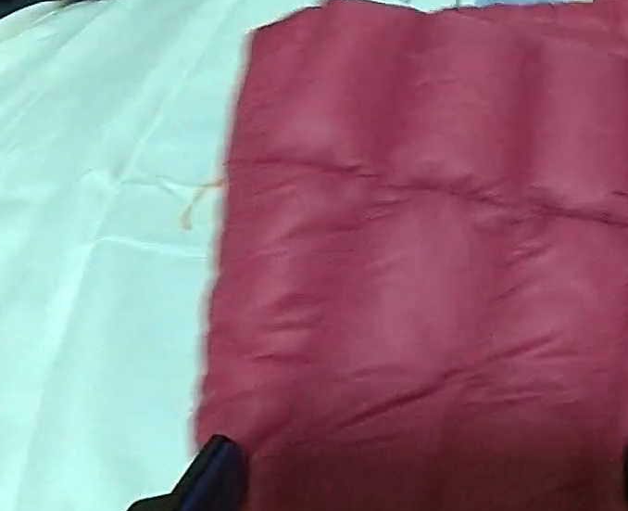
Range to the pink floral bed cover seen at <10, 205>?
Approximately 24.5 cm.
Pixel <360, 223> — depth?
Approximately 13.7 cm.
how much behind pixel <89, 484> is pixel <144, 65>
Approximately 15.1 cm.
